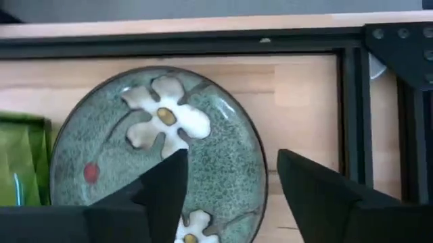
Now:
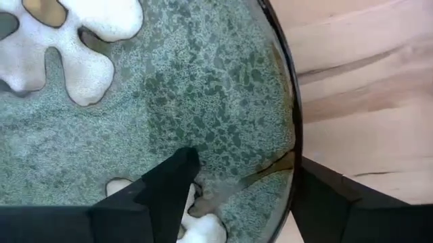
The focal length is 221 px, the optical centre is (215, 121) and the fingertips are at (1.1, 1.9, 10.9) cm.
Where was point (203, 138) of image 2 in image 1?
[222, 192]
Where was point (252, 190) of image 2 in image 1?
[240, 223]
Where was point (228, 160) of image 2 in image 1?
[231, 206]
